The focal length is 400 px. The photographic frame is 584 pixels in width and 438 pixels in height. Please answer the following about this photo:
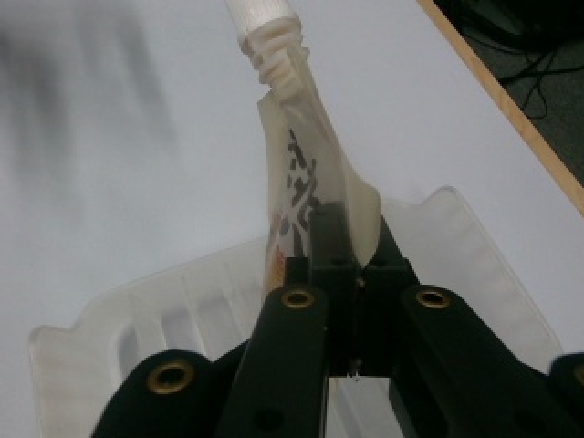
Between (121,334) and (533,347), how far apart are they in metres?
0.246

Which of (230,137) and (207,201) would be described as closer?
(207,201)

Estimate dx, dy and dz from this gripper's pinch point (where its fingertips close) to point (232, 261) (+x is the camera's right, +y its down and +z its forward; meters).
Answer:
(-0.048, 0.020, 0.135)

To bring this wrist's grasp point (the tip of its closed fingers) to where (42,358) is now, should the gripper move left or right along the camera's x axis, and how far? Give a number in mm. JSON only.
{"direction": "left", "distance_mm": 122}

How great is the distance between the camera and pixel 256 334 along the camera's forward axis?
0.213 feet

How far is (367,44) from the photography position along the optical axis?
0.426 metres

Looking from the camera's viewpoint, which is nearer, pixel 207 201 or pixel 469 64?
pixel 207 201

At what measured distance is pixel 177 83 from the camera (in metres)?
0.375

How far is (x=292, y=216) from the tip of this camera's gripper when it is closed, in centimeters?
2.4

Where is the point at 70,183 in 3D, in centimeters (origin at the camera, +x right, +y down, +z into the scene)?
(-17.5, -2.8, 31.7)

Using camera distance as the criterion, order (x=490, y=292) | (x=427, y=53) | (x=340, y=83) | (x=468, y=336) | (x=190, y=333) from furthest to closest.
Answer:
(x=427, y=53) → (x=340, y=83) → (x=190, y=333) → (x=490, y=292) → (x=468, y=336)

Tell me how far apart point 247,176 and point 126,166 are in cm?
9.8

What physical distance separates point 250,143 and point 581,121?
1439 millimetres

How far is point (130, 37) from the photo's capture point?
397 millimetres

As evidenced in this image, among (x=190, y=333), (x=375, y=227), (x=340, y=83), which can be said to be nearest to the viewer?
(x=375, y=227)

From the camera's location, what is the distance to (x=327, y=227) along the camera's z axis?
3.88 inches

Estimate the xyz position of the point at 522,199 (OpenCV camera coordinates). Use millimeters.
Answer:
(208, -17, 350)

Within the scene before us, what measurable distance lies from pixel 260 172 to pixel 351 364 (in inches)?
10.55

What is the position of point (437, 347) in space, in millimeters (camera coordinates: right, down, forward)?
(23, 20, 61)

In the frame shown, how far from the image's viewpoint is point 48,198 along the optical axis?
0.309 meters

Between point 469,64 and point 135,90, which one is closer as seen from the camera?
point 135,90

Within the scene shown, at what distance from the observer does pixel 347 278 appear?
0.267 ft

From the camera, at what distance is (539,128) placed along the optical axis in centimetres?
129.1

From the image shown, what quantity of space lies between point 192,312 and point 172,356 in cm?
22.2

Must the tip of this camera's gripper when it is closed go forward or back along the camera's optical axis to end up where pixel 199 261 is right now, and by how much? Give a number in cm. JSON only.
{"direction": "forward", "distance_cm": 12.8}

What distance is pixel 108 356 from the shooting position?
251mm

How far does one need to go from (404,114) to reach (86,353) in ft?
1.078
